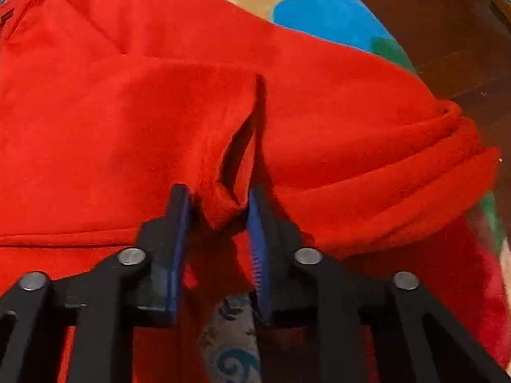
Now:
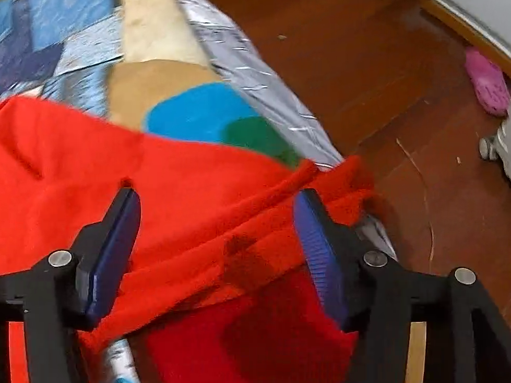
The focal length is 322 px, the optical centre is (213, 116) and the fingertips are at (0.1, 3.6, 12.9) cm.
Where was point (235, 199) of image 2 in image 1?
[405, 121]
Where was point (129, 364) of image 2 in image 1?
[248, 331]
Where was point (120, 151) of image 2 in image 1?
[244, 38]
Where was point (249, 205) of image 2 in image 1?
[422, 131]
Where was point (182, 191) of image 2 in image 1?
[332, 98]
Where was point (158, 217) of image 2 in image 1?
[302, 125]
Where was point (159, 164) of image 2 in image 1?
[300, 62]
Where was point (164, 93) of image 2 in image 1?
out of view
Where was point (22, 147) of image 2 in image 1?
[100, 15]
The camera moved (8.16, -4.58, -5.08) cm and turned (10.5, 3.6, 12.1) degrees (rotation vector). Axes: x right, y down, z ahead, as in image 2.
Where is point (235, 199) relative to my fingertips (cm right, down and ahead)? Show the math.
Same point in image 1: (405, 121)
Lens distortion: too large to triangulate
Estimated depth ≈ 21.5 cm
Right of the camera ≈ 1.5 cm
Down from the camera ≈ 5.7 cm
Offset = (right, down, depth) - fingertips = (1.5, 5.7, 21.5) - (0.1, 3.6, 12.9) = (1.4, 2.1, 8.6) cm
Between the fingers? no
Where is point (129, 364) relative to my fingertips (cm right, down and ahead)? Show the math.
Same point in image 1: (248, 331)
Lens distortion: too large to triangulate
Estimated depth ≈ 14.9 cm
Right of the camera ≈ -5.2 cm
Down from the camera ≈ 15.3 cm
Offset = (right, down, depth) - fingertips = (-5.2, 15.3, 14.9) - (0.1, 3.6, 12.9) = (-5.3, 11.7, 2.0) cm
Between the fingers? no
